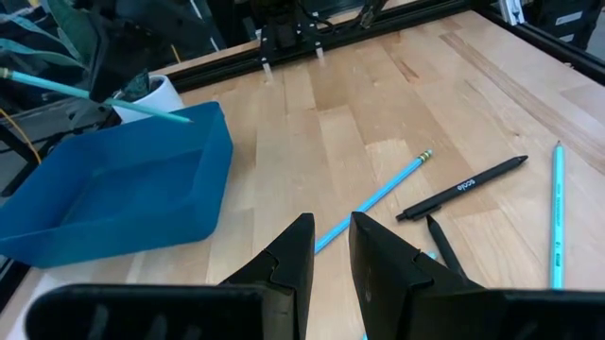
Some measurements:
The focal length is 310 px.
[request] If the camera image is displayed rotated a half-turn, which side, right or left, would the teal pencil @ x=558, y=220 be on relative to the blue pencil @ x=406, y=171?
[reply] left
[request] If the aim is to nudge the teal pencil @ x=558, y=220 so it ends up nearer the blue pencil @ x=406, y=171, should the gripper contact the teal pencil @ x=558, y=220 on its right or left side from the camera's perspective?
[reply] right
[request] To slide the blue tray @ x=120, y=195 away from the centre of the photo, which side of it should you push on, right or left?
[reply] right
